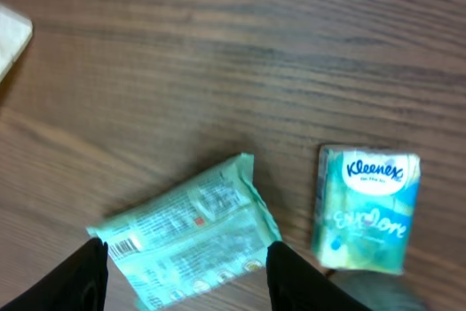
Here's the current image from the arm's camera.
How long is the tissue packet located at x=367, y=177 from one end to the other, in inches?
2.9 in
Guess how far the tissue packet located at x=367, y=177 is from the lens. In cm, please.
16.5 cm
